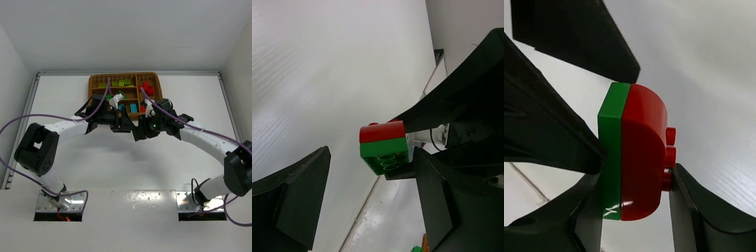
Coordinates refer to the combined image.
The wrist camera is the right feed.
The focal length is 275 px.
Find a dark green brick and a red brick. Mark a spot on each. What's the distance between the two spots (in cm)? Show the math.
Dark green brick: at (611, 148), depth ≈ 11.4 cm
Red brick: at (644, 150), depth ≈ 11.4 cm
Offset in the image plane ≈ 1.4 cm
Depth offset = 11.4 - 11.4 = 0.0 cm
Straight-line distance = √(offset in the image plane² + depth offset²) = √(1.4² + 0.0²) = 1.4 cm
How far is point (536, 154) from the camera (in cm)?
10.5
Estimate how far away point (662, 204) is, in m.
0.29
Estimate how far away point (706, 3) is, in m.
0.23
